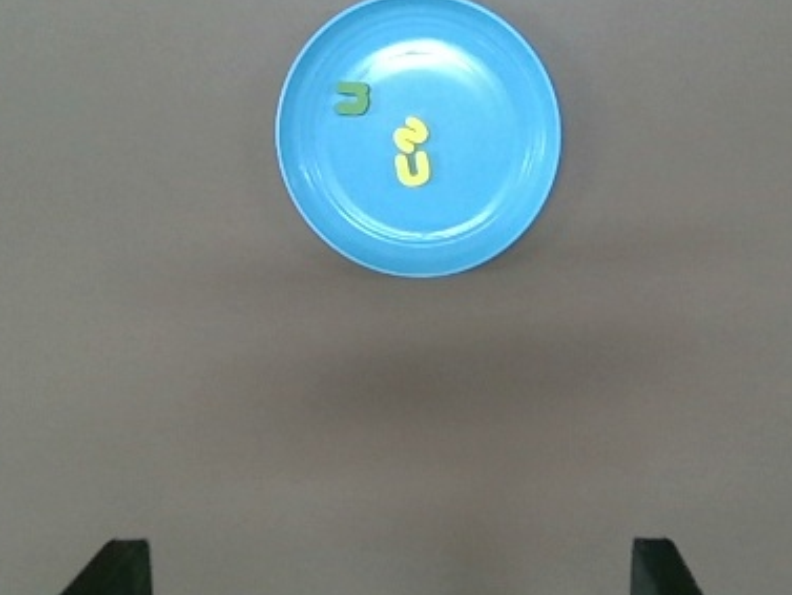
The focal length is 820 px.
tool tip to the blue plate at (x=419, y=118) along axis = 43.2 cm.
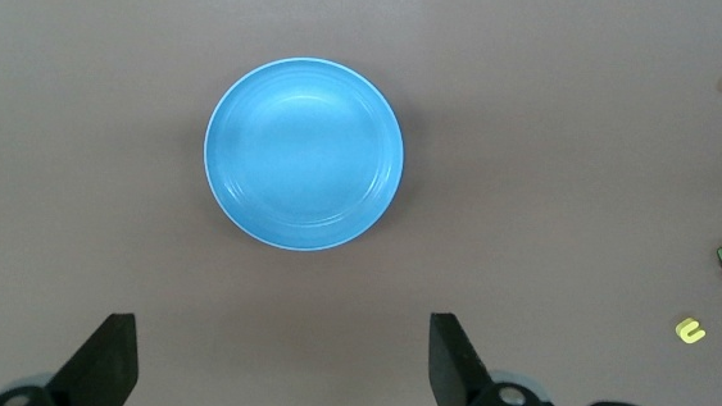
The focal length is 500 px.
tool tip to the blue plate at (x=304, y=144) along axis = 35.4 cm.
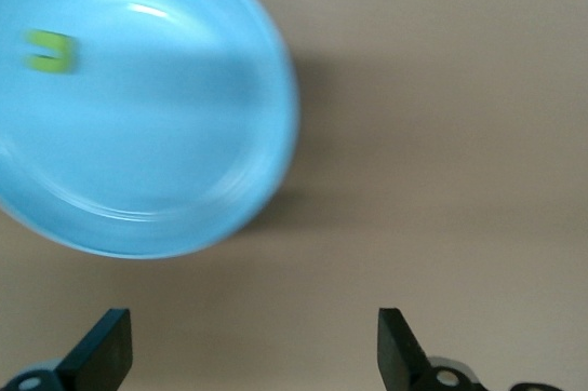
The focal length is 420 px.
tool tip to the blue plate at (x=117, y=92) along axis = 10.3 cm.
